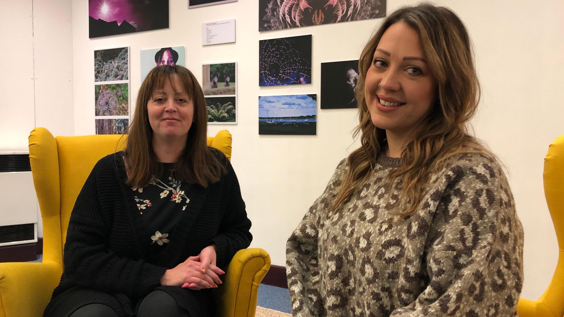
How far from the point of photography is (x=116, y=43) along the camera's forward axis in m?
3.54

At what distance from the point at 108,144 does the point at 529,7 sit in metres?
2.35

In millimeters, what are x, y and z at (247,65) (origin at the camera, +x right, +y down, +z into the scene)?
(-254, -694, 3002)

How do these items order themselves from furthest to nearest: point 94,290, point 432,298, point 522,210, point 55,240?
point 522,210
point 55,240
point 94,290
point 432,298

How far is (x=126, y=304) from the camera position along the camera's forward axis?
1424 millimetres

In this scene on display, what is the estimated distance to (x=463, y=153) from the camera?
887mm

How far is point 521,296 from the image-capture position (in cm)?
222

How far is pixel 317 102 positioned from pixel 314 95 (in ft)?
0.19

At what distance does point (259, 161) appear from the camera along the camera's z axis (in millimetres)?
3025

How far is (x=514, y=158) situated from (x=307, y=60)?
4.65 ft

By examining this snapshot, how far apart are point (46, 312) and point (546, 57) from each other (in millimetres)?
2627

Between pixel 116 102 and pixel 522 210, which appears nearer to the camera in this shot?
pixel 522 210

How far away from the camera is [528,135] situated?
2234 mm

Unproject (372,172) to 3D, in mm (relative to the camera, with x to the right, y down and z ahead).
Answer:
(253, 38, 1128)

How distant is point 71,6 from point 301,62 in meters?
2.49

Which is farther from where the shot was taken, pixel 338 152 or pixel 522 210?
pixel 338 152

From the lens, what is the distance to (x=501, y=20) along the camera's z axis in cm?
226

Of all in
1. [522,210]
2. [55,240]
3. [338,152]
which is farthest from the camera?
[338,152]

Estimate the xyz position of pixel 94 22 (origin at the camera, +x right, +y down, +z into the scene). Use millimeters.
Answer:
(-1704, -1233, 3650)

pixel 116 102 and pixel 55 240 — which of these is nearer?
pixel 55 240

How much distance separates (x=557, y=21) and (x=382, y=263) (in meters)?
1.99

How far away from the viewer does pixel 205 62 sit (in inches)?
125

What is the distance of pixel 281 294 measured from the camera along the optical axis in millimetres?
2842
